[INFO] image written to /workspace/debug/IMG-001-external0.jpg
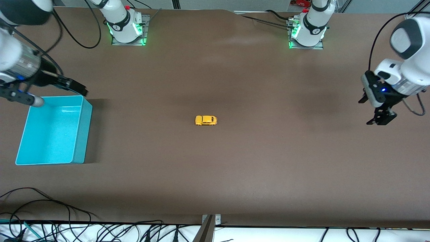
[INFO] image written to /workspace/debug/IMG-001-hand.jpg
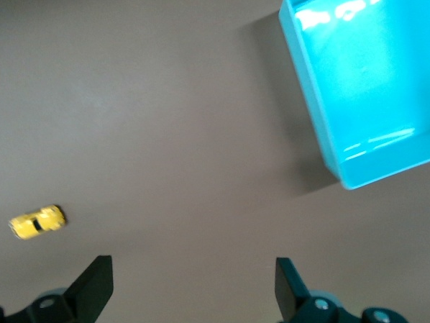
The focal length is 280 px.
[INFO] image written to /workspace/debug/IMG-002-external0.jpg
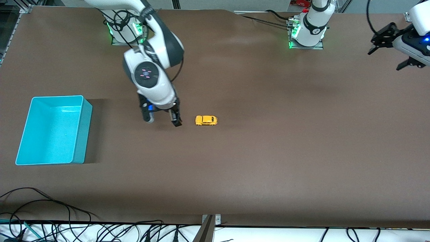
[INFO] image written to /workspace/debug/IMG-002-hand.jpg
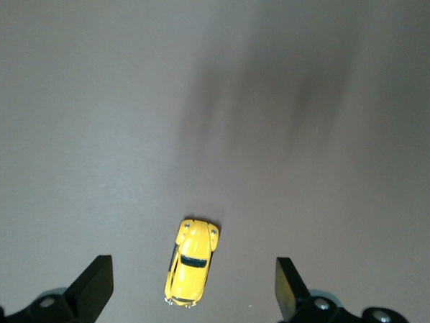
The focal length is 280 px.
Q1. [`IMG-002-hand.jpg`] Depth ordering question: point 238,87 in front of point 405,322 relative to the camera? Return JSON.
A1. {"value": false}

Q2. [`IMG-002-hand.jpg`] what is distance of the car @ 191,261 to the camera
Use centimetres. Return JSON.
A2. {"value_cm": 31.1}

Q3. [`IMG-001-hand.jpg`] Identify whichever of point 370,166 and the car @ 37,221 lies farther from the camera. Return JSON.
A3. {"value": "car @ 37,221"}

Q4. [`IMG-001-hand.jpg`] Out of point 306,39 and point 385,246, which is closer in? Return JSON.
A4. {"value": "point 306,39"}

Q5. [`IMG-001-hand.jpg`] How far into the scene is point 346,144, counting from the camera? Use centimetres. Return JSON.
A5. {"value_cm": 52.7}

